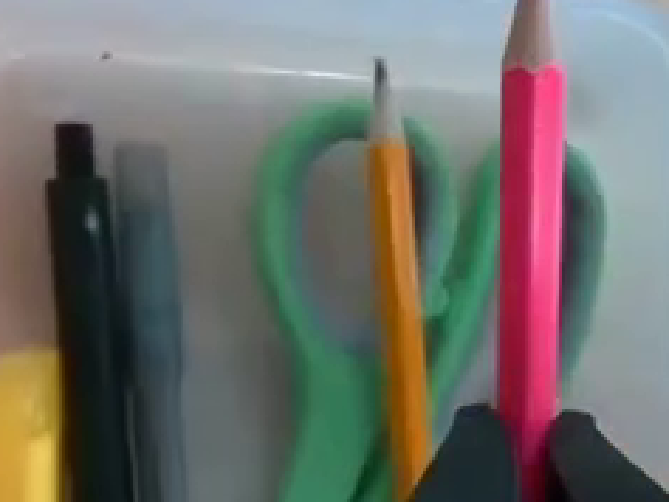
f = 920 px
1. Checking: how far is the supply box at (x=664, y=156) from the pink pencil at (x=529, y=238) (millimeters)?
129
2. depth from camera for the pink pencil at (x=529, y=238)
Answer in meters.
0.097
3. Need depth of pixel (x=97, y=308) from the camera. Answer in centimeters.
15.7
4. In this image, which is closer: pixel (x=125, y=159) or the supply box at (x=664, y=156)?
pixel (x=125, y=159)
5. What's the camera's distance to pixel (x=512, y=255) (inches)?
3.9
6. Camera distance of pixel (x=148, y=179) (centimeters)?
16.4
